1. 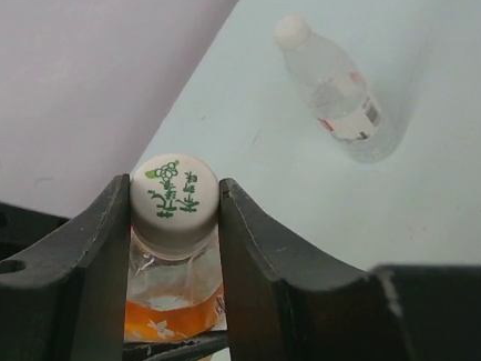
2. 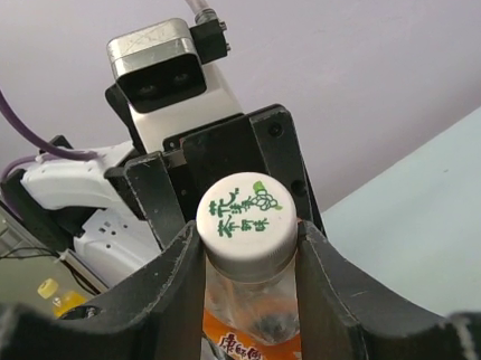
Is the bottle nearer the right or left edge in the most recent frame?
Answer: Left.
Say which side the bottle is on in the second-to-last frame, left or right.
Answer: Right.
